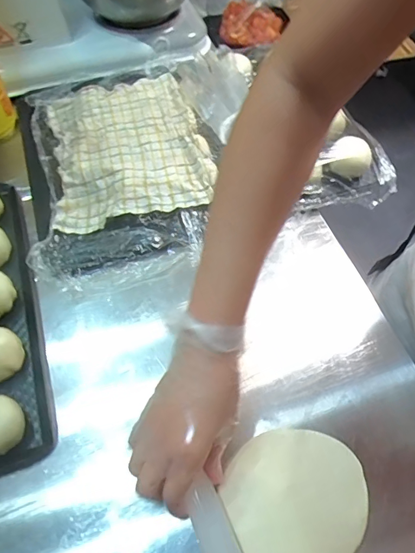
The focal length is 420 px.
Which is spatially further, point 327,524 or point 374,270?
point 374,270

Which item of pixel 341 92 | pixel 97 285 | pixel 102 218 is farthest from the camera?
pixel 102 218

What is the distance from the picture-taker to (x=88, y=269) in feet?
1.517

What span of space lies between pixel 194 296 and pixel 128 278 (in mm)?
154

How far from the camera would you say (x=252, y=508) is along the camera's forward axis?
34.4 centimetres

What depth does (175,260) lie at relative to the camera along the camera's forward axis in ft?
1.569

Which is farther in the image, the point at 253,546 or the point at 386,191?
the point at 386,191

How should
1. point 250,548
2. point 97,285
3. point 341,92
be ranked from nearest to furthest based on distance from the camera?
point 341,92
point 250,548
point 97,285

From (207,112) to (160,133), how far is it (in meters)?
0.070

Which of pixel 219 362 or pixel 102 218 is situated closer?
pixel 219 362

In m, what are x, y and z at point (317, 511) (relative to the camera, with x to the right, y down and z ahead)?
(0.089, 0.190, 0.343)

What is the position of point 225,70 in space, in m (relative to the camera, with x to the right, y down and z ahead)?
(0.026, -0.301, 0.617)

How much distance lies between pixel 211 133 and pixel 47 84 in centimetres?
29.8

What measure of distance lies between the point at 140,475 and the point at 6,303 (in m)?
0.230

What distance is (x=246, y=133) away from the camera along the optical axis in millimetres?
300

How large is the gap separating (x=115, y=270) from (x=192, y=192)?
5.13 inches

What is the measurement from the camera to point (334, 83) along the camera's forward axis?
292 mm

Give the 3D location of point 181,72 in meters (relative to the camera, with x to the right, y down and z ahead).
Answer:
(-0.038, -0.296, 0.612)

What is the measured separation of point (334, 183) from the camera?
517 mm

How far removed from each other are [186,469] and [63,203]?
36.1 centimetres

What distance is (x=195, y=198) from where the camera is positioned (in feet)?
1.628

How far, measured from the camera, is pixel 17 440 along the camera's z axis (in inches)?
14.31

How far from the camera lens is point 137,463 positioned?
32.4 cm
